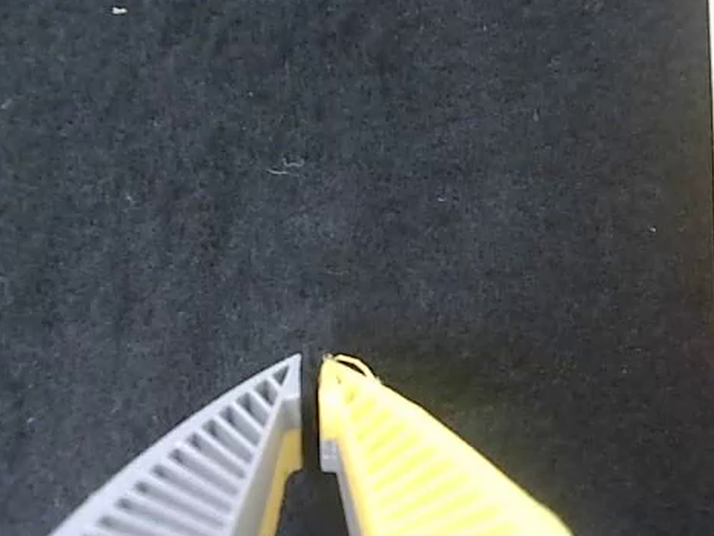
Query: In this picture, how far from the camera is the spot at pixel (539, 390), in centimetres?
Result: 13.8 cm.
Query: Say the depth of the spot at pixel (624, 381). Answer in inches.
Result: Close to 5.5 in.
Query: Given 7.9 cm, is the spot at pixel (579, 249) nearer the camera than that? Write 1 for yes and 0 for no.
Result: 0
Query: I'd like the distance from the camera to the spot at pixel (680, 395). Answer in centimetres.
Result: 13.9 cm from the camera.
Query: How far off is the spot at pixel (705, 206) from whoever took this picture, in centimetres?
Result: Estimated at 14.3 cm.
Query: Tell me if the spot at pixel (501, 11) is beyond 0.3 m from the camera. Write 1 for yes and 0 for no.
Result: 0
